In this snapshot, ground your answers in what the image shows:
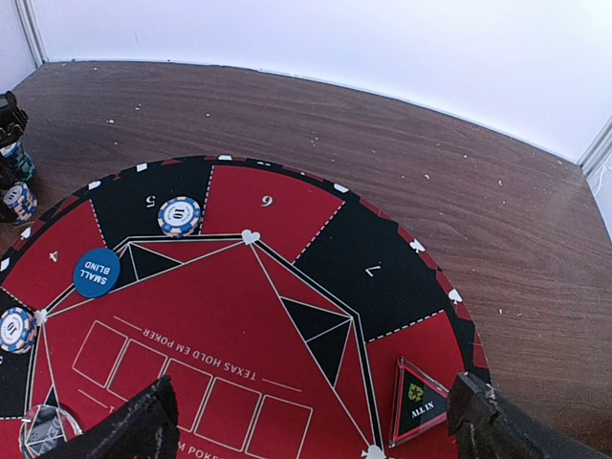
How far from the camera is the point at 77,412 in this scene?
17.1cm

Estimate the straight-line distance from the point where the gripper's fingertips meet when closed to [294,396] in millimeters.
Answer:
132

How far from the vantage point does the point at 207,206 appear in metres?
0.296

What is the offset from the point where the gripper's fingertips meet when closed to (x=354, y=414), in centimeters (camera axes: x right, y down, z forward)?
(2.9, 7.8, 11.0)

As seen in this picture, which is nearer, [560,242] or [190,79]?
[560,242]

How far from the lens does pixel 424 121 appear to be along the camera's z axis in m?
0.430

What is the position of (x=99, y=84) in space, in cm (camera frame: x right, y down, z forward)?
(-34.8, -23.5, 42.3)

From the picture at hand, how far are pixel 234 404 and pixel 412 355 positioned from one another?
0.455 feet

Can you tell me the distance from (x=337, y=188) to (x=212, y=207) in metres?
0.124

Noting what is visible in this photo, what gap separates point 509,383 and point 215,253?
0.280 m

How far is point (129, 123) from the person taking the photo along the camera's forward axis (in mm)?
364

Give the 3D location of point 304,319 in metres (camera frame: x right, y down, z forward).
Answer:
(-0.005, 0.071, 0.242)

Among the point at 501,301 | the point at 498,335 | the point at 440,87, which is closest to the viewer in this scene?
the point at 498,335

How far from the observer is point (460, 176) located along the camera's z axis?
0.368 m

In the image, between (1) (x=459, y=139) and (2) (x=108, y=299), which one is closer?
(2) (x=108, y=299)

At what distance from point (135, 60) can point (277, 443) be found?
0.628 m

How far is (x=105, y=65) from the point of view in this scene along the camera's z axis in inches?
18.28

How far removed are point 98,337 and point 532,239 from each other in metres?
0.449

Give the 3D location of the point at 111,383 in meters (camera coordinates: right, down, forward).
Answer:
(-0.148, 0.117, 0.190)

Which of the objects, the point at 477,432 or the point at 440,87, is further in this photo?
the point at 440,87

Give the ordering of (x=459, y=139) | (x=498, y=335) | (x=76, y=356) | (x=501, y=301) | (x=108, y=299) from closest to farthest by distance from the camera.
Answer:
1. (x=76, y=356)
2. (x=108, y=299)
3. (x=498, y=335)
4. (x=501, y=301)
5. (x=459, y=139)

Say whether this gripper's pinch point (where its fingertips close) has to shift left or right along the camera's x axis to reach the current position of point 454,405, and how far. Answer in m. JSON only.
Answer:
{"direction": "right", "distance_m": 0.046}

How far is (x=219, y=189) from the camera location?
0.309 meters

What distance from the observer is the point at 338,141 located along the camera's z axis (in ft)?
1.235

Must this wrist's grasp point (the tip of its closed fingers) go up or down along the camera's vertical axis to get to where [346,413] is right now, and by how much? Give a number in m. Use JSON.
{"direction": "down", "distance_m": 0.077}

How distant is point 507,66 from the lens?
38.9 centimetres
